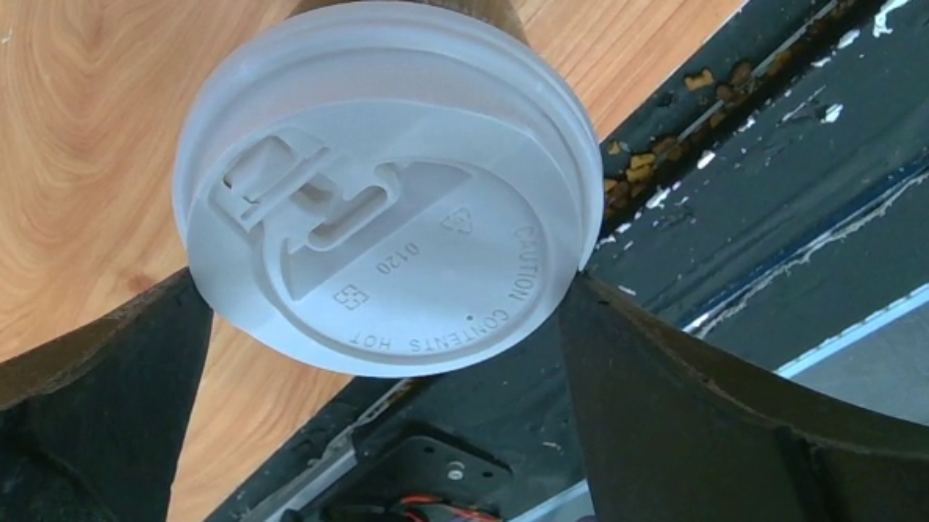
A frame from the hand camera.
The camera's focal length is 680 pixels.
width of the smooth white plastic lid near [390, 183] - 83 mm
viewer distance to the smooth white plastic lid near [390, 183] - 124 mm
